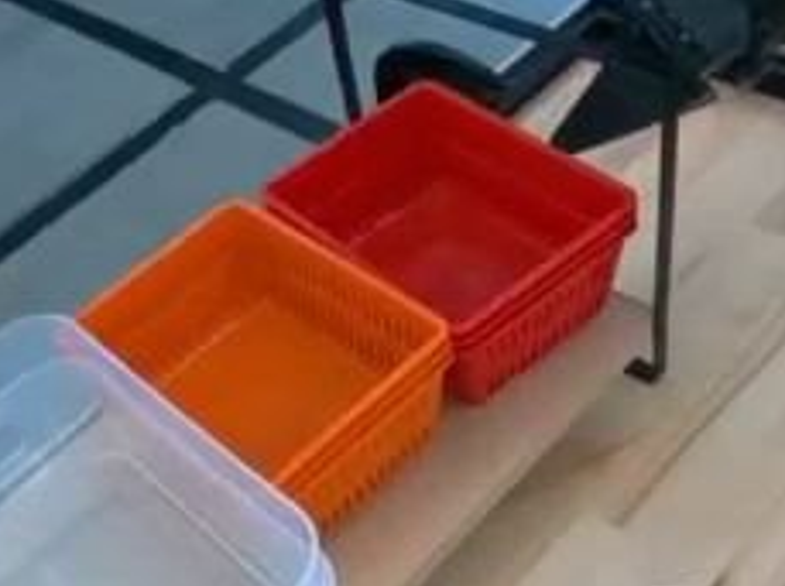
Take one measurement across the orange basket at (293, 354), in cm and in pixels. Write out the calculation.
Physical size ≈ 15.6 cm
Edge pixels: (168, 244), (412, 450)
Apparent size = √((412 − 168)² + (450 − 244)²) = 319 px
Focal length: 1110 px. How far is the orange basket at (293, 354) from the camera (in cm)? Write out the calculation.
Depth = focal length × physical size / apparent size = 1110 × 15.6 / 319 = 54.3 cm
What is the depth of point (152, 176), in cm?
220.1
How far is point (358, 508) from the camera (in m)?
0.510
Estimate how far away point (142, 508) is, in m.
0.535
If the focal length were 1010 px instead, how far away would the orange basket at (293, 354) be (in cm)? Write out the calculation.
Depth = focal length × physical size / apparent size = 1010 × 15.6 / 319 = 49.4 cm
